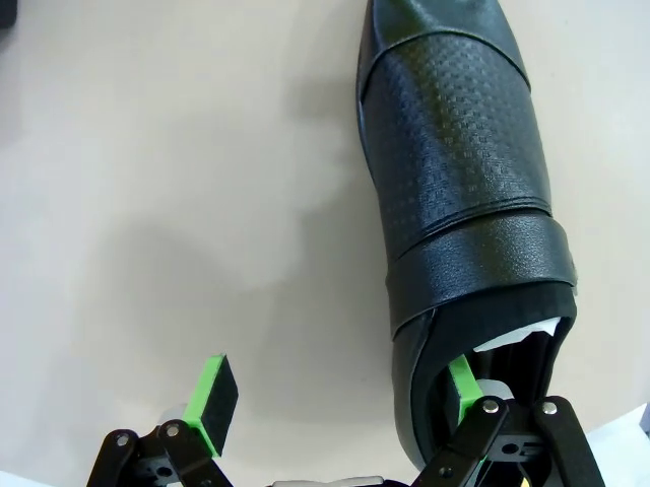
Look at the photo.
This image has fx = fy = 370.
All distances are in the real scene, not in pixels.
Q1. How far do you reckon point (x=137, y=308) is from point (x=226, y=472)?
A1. 153 millimeters.

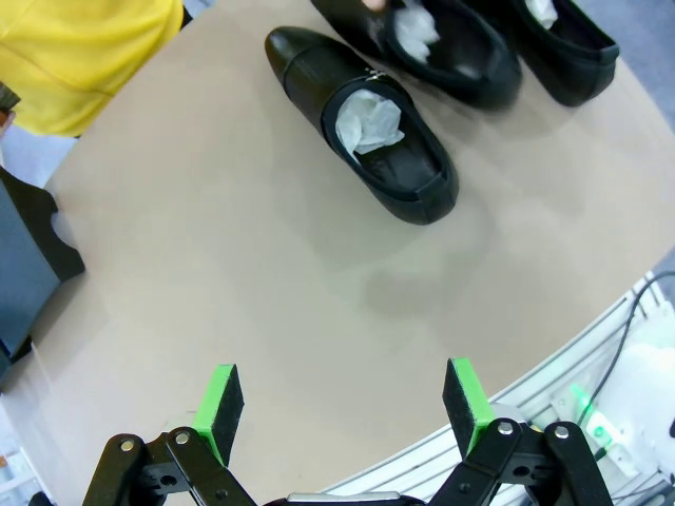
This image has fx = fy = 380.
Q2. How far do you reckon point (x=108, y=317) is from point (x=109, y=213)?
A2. 145 millimeters.

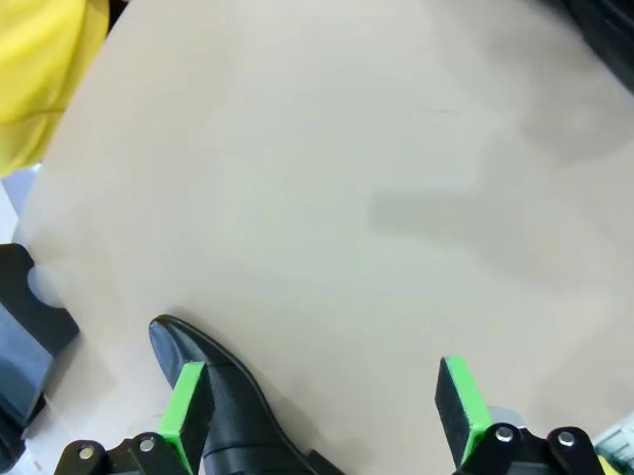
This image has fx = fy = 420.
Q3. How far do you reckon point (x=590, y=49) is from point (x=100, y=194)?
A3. 470 millimeters.

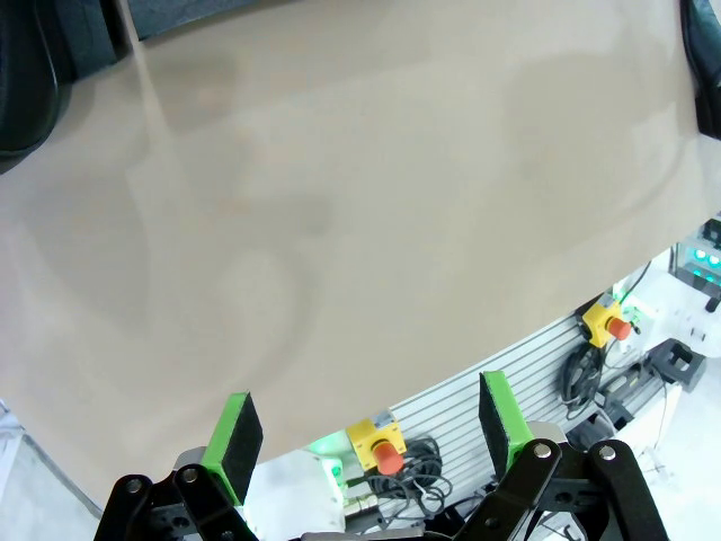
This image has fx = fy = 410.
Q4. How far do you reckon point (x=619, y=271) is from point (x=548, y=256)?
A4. 171 millimeters.

